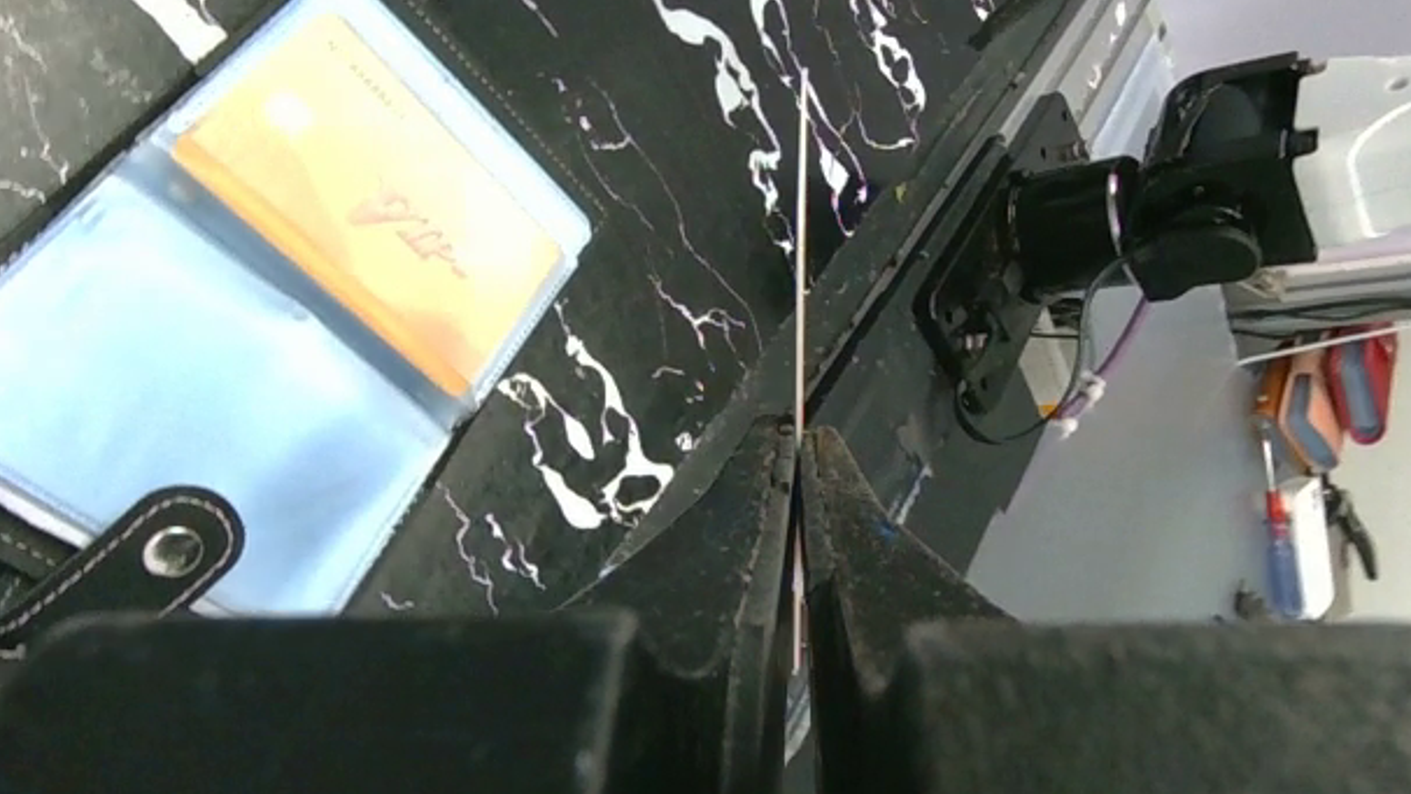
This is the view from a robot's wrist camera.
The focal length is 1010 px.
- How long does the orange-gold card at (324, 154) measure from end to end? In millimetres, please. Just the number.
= 87
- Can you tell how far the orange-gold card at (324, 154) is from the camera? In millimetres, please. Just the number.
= 237
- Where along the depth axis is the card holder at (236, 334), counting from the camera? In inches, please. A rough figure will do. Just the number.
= 9
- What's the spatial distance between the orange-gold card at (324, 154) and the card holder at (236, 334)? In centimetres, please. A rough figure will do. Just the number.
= 5
